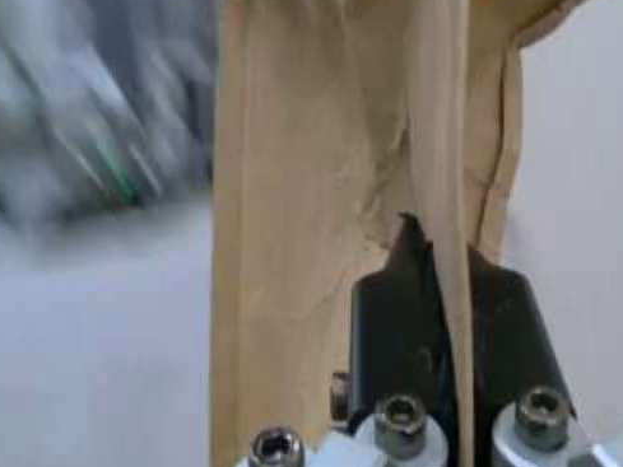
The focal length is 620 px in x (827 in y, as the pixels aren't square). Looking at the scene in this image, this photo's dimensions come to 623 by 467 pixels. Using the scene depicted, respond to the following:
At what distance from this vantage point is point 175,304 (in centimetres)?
70.6

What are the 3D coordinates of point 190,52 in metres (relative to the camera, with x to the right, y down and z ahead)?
(-0.134, -0.153, 0.723)

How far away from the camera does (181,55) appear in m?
0.723

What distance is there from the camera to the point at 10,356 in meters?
0.629

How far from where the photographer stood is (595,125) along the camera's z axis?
86.7 centimetres

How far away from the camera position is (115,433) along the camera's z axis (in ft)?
2.199

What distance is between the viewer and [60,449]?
647mm

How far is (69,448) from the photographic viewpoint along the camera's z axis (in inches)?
25.61

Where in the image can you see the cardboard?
[321,121]

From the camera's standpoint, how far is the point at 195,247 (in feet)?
2.357
